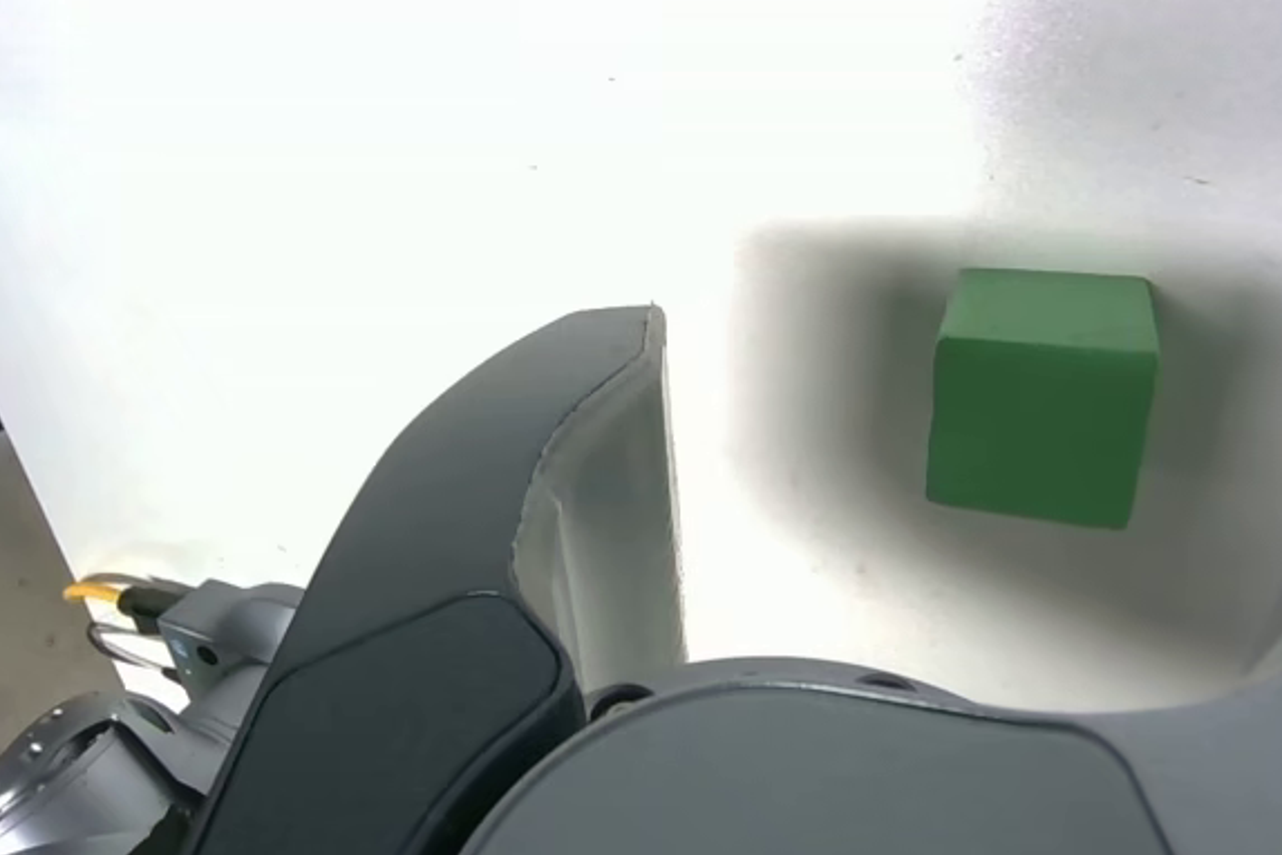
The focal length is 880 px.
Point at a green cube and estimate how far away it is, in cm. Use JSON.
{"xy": [1043, 397], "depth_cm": 16.8}
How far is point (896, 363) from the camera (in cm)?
21.8
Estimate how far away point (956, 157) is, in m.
0.190
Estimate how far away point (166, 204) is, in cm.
29.2
